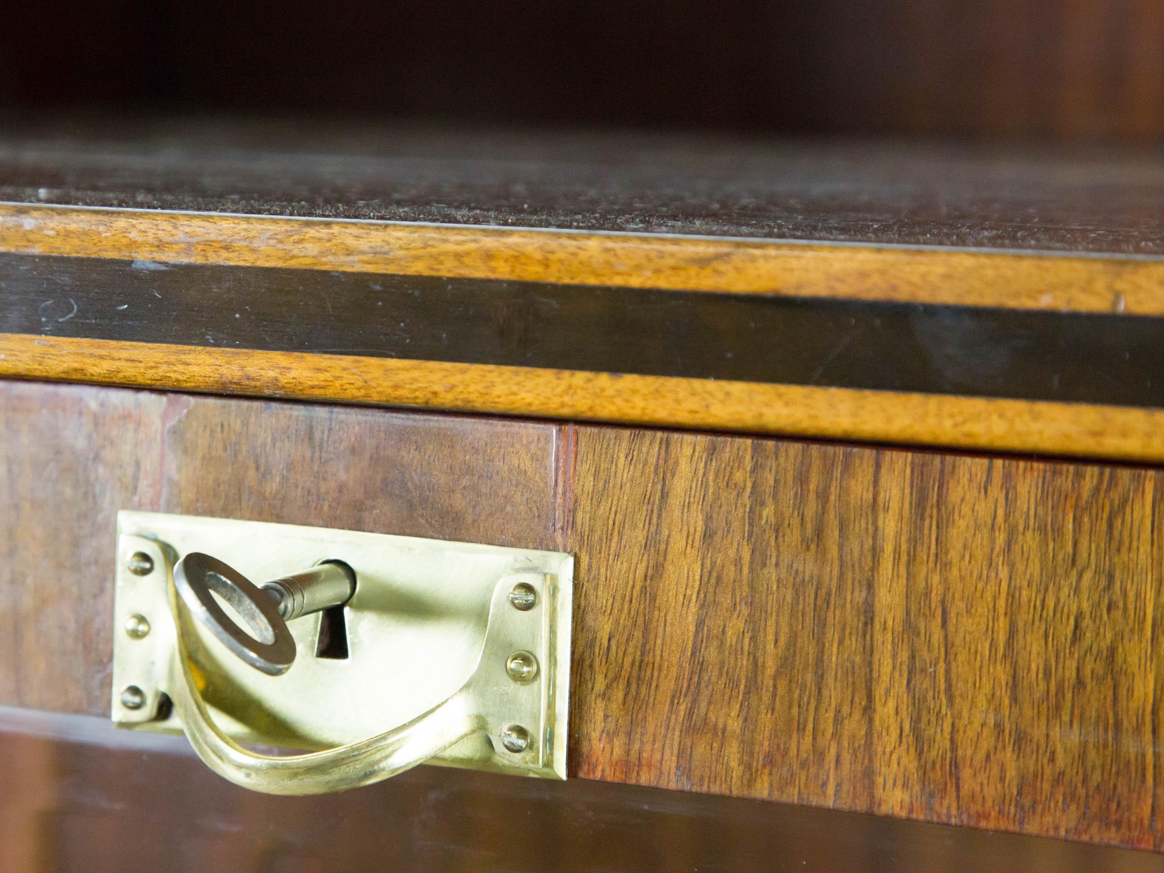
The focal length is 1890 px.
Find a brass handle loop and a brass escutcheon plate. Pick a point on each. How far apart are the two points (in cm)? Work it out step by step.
Brass handle loop: at (317, 763), depth ~ 34.5 cm
Brass escutcheon plate: at (388, 638), depth ~ 37.0 cm
Gap across the image ~ 2.4 cm
Depth gap = 37.0 - 34.5 = 2.5 cm
Total distance = sqrt(gap across the image**2 + depth gap**2) = sqrt(2.4**2 + 2.5**2) = 3.5 cm
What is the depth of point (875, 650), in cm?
34.0
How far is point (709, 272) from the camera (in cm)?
33.1
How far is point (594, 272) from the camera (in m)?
0.336
